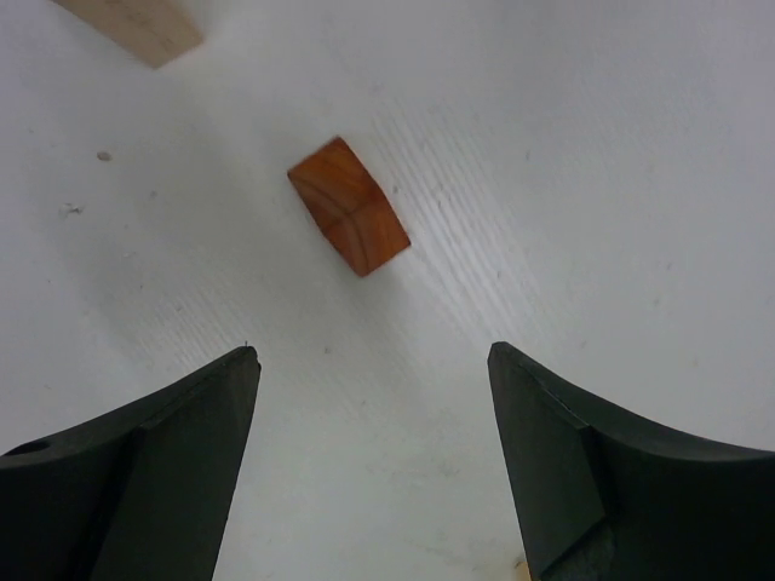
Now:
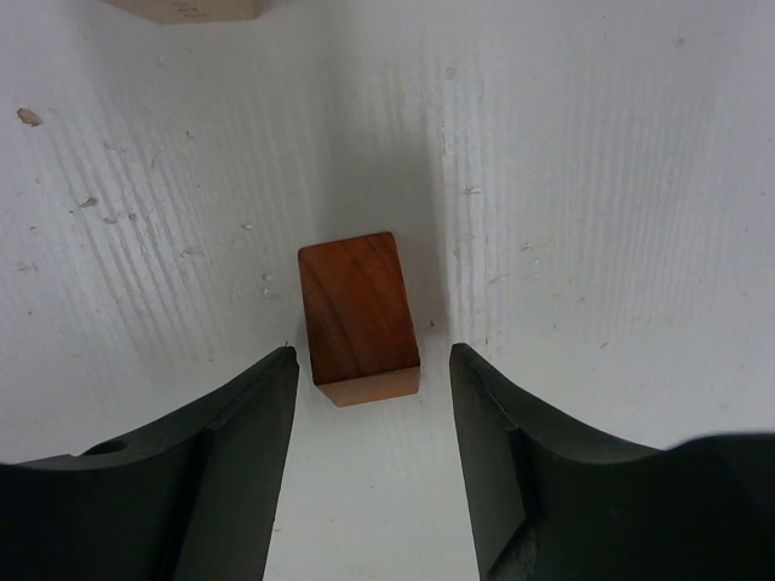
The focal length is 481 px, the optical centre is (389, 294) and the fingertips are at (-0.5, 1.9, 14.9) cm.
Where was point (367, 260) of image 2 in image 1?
[331, 156]
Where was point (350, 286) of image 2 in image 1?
[327, 175]
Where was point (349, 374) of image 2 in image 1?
[342, 217]
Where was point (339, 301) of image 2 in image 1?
[323, 186]
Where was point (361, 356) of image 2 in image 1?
[346, 205]
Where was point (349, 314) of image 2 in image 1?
[330, 187]
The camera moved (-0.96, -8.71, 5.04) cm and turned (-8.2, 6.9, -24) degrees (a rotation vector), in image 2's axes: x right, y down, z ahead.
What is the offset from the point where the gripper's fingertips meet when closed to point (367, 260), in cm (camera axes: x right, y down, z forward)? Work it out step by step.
Same point in image 1: (331, 156)
Lens distortion: small
With the camera's turn undone = (331, 156) rotated by (8.2, -6.9, 24) degrees = (349, 52)
Parallax in y = 52 - 260 = -208 px
Pixels from centre = 52 - 294 = -242 px
Depth = (focal length × move down - pixels from centre × move ahead) / parallax = (481 × (-8.71) - (-242) × 5.04) / (-208) = (-4189.51 - (-1219.68)) / (-208) = -2969.83 / (-208) = 14.3 cm
Right of the camera = (x - centre x) × depth / focal length = (367 - 389) × 14.3 / 481 = -0.7 cm
Down from the camera = (y - centre y) × depth / focal length = (260 - 294) × 14.3 / 481 = -1.0 cm
From the fingertips = (right, down, depth) - fingertips = (-0.7, -1.0, 14.3) - (-0.5, 1.9, 14.9) = (-0.2, -2.9, -0.6) cm
Would the fingertips close on that exact spot? no
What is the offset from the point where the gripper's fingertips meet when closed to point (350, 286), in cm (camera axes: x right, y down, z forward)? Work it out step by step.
Same point in image 1: (327, 175)
Lens distortion: small
With the camera's turn undone = (327, 175) rotated by (8.2, -6.9, 24) degrees = (337, 69)
Parallax in y = 69 - 286 = -217 px
Pixels from centre = 69 - 294 = -225 px
Depth = (focal length × move down - pixels from centre × move ahead) / parallax = (481 × (-8.71) - (-225) × 5.04) / (-217) = (-4189.51 - (-1134)) / (-217) = -3055.51 / (-217) = 14.1 cm
Right of the camera = (x - centre x) × depth / focal length = (350 - 389) × 14.1 / 481 = -1.1 cm
Down from the camera = (y - centre y) × depth / focal length = (286 - 294) × 14.1 / 481 = -0.2 cm
From the fingertips = (right, down, depth) - fingertips = (-1.1, -0.2, 14.1) - (-0.5, 1.9, 14.9) = (-0.6, -2.1, -0.8) cm
Would the fingertips close on that exact spot? no
